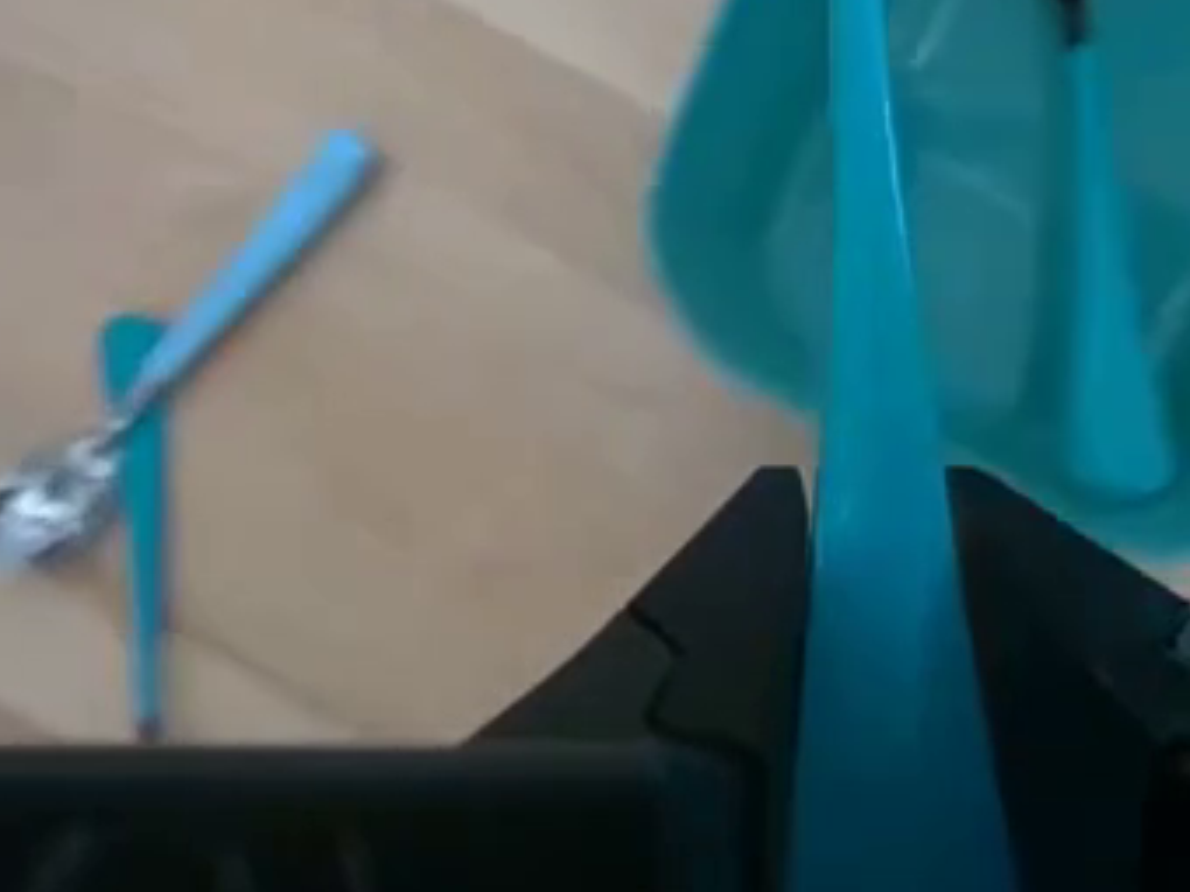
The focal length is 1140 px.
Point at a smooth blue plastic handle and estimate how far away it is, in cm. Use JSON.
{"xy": [901, 865], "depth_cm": 7.9}
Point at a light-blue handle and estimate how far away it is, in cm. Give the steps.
Pixel: (316, 194)
Opposite edges: (155, 389), (360, 141)
Apparent span = √((360 − 155)² + (389 − 141)²) = 322 px
True span ≈ 9.0 cm
Depth = focal length × true span ÷ apparent span = 1140 × 9.0 ÷ 322 = 31.9 cm
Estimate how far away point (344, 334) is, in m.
0.317
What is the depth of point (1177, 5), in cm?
29.9
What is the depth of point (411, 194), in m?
0.318
